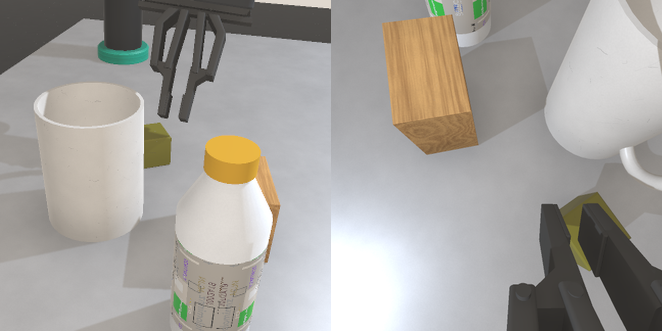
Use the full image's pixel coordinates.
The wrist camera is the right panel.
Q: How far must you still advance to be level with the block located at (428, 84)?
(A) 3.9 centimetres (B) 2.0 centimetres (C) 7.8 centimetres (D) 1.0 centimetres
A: A
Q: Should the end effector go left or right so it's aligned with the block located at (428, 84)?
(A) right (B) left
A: B
